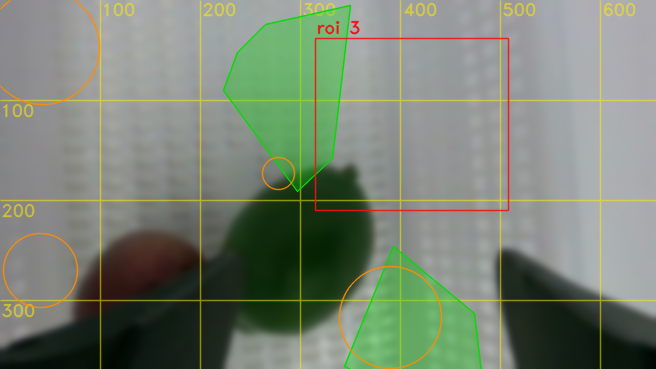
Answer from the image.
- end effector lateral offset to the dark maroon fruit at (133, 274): left 97 millimeters
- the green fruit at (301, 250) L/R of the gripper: left
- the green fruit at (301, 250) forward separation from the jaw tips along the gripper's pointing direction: 20 millimeters
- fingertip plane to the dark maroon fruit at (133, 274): 13 millimeters
